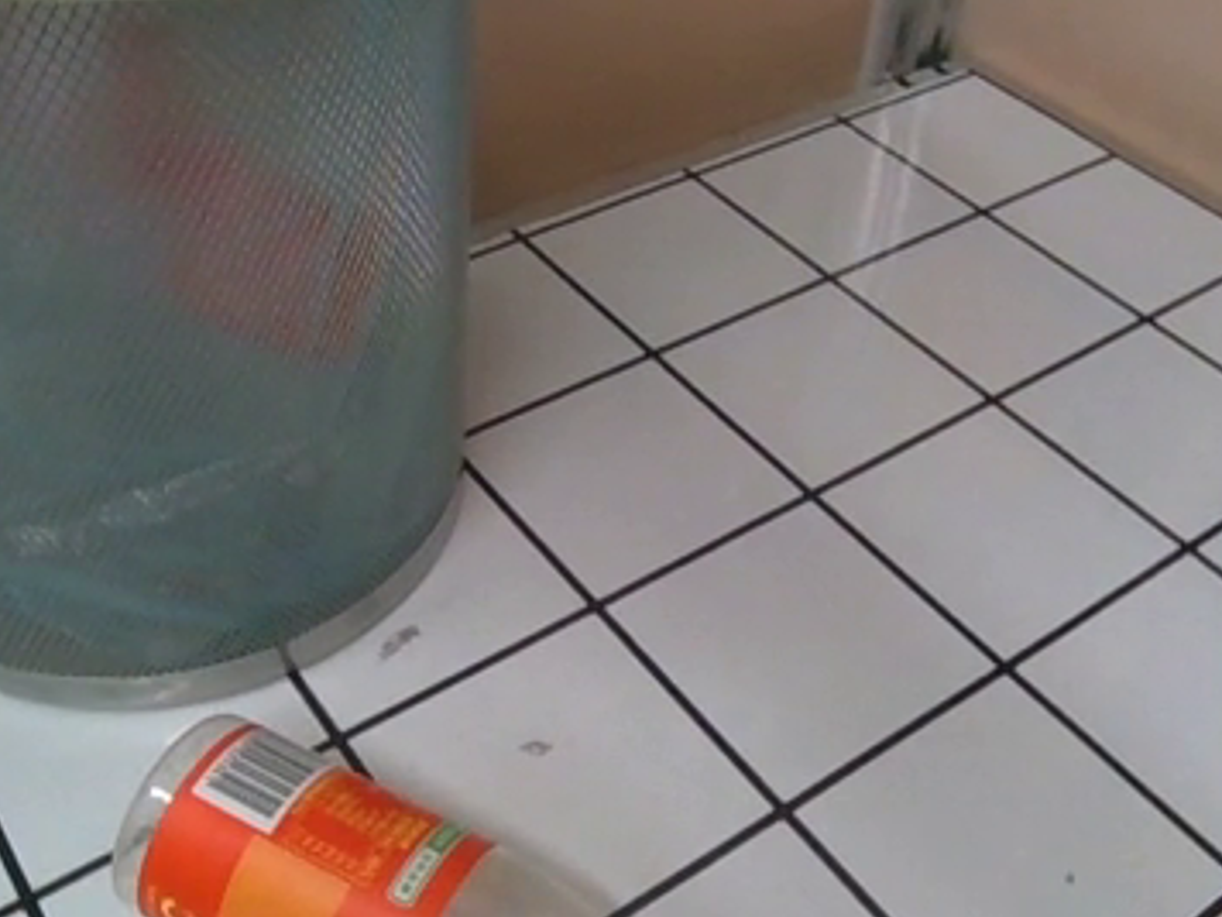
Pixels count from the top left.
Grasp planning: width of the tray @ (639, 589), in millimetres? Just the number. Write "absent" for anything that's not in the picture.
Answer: absent
